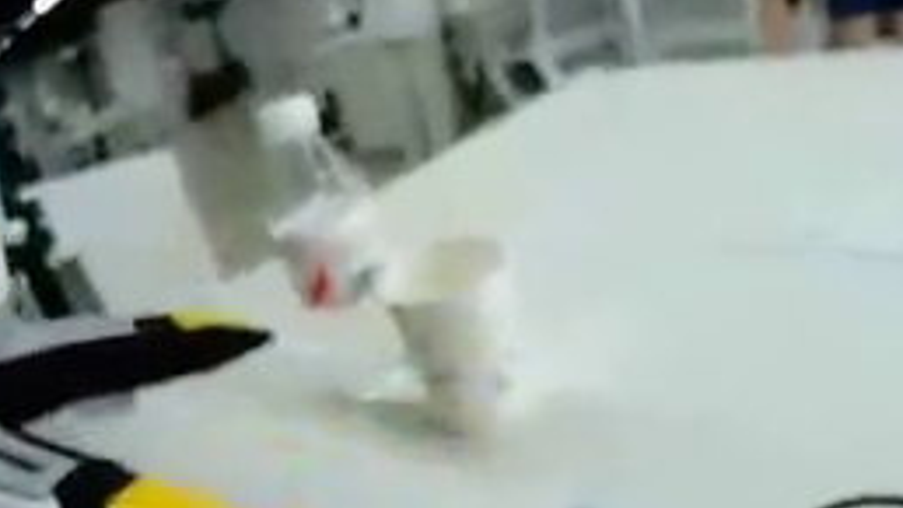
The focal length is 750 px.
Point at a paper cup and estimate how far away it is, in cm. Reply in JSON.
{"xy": [456, 306], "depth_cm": 33.6}
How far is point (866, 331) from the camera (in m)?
0.342
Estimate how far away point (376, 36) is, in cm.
347.9
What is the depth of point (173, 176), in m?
2.013
